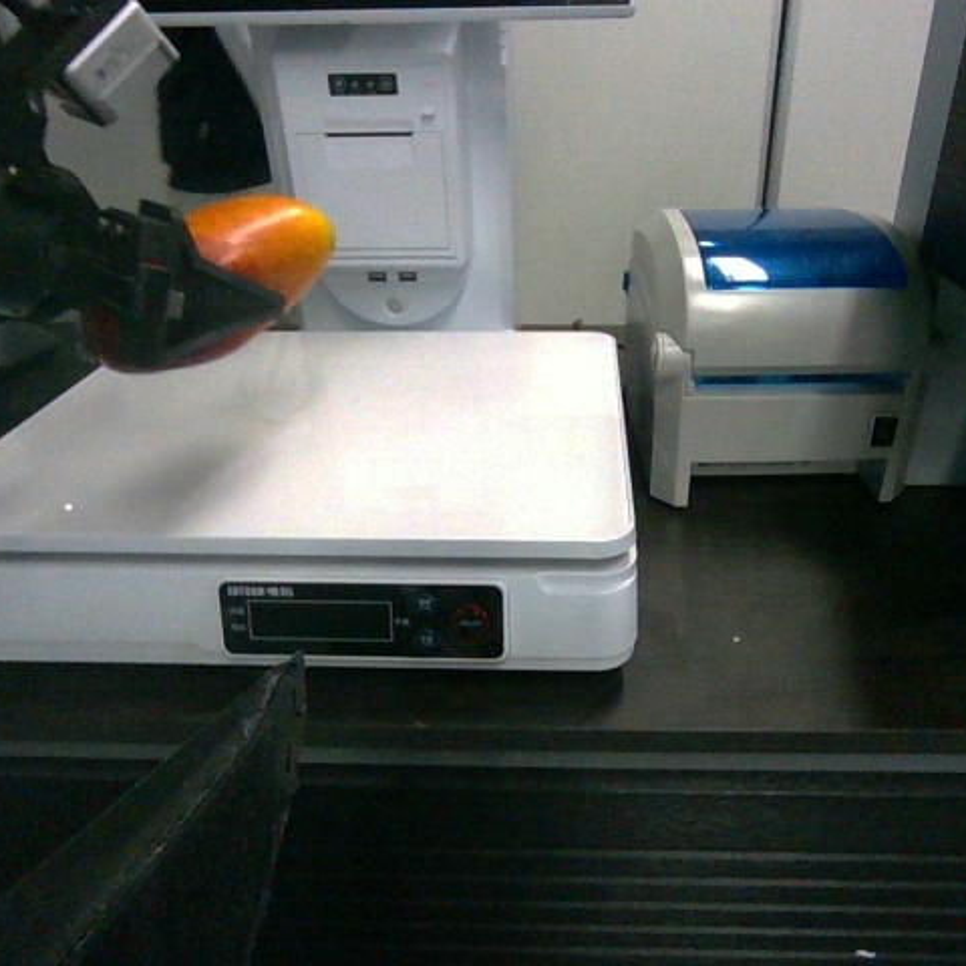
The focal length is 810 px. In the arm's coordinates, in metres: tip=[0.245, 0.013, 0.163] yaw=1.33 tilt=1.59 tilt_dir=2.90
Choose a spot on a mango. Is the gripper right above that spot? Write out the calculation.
Mango: pixel (260, 236)
Where the gripper would land: below the image
Offset right in the image: about -0.144 m
Offset up in the image: about 0.291 m
Image right, in the arm's axes = (cos(yaw), sin(yaw)) = (cos(1.33), sin(1.33)) = (0.238, 0.971)
Image up, in the arm's axes = (-sin(yaw), cos(yaw)) = (-0.971, 0.238)
Move = offset right * image right + offset up * image up = -0.144 * (0.238, 0.971) + 0.291 * (-0.971, 0.238) = (-0.317, -0.071) m
New position = tip + move = (0.245, 0.013) + (-0.317, -0.071) = (-0.072, -0.058) m
Length of the move = sqrt((-0.317)^2 + (-0.071)^2) = 0.325 m
Lined up (within 0.02 m)? 0.325 >= 0.02, so no
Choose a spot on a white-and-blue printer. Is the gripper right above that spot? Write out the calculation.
White-and-blue printer: pixel (779, 343)
Where the gripper would land: below the image
Offset right in the image: about 0.123 m
Offset up in the image: about 0.405 m
Image right, in the arm's axes = (cos(yaw), sin(yaw)) = (cos(1.33), sin(1.33)) = (0.238, 0.971)
Image up, in the arm's axes = (-sin(yaw), cos(yaw)) = (-0.971, 0.238)
Move = offset right * image right + offset up * image up = 0.123 * (0.238, 0.971) + 0.405 * (-0.971, 0.238) = (-0.364, 0.216) m
New position = tip + move = (0.245, 0.013) + (-0.364, 0.216) = (-0.119, 0.229) m
Length of the move = sqrt((-0.364)^2 + 0.216^2) = 0.423 m
Lined up (within 0.02 m)? 0.423 >= 0.02, so no
